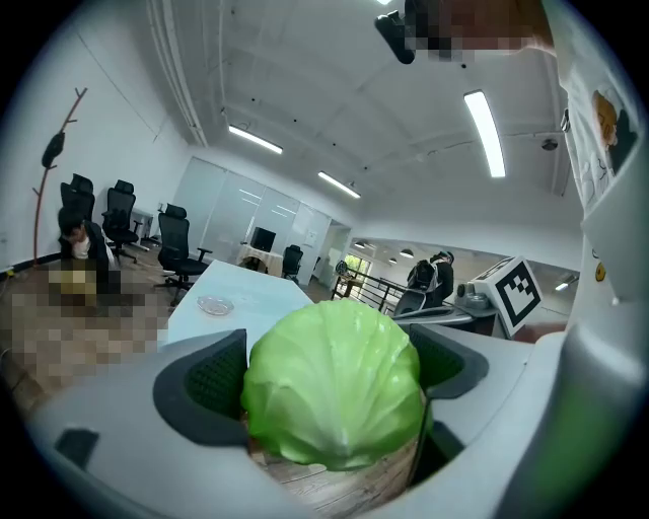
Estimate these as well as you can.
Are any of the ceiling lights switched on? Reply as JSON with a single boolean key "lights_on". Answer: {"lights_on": true}
What's the camera's distance to point 280,217? Answer: 4.23 m
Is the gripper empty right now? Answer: No, it isn't.
What's the depth to point 328,201? Answer: 4.83 m
Give the depth of the dish near 215,303 relative to the camera. Answer: 0.58 m
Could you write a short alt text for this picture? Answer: A gripper holds a green cabbage in a bright office with white walls and black office chairs.
Can you tell how far point 207,212 is from the camera? Answer: 3.21 m
